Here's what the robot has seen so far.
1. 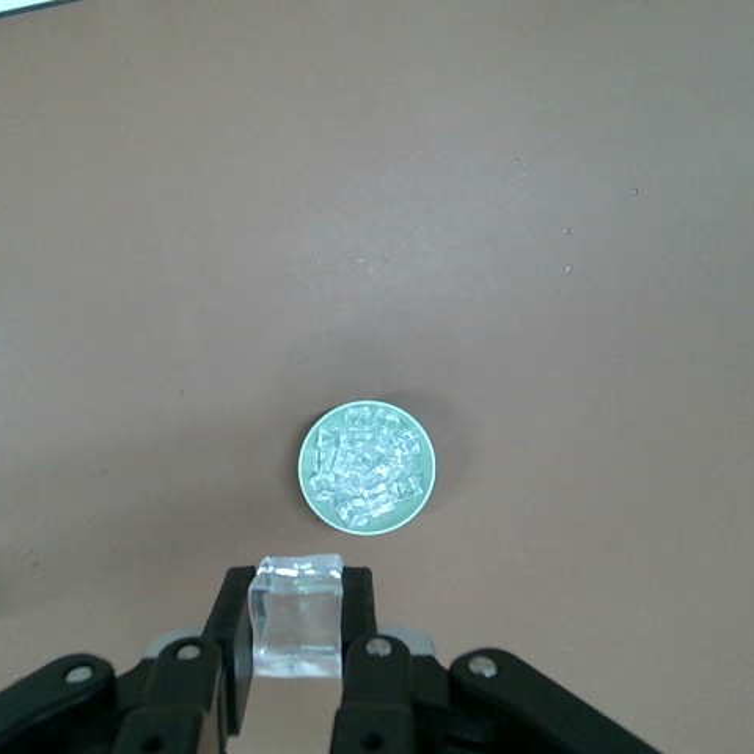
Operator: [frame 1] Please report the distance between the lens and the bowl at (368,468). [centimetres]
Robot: 60.7
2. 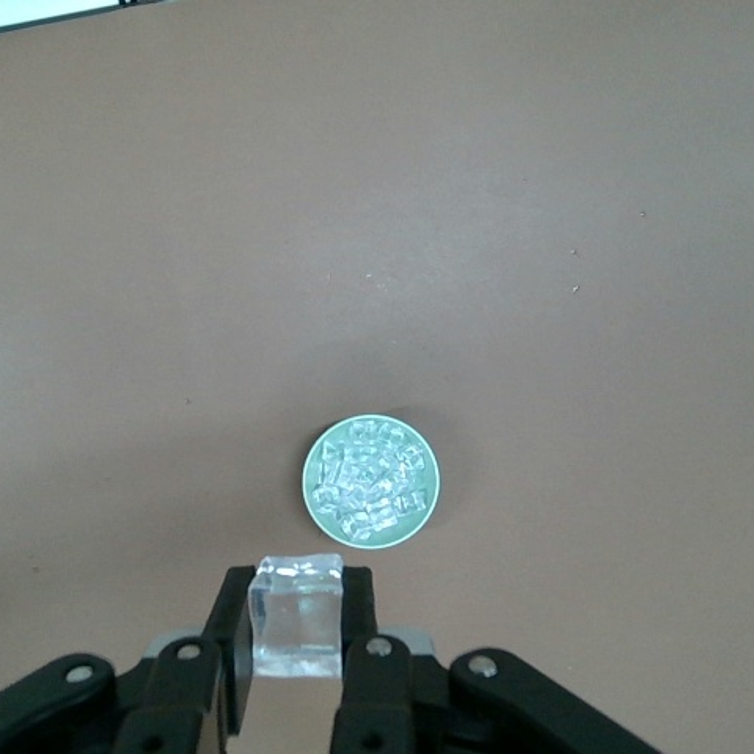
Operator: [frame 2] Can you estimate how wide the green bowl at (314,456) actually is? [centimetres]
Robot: 13.5
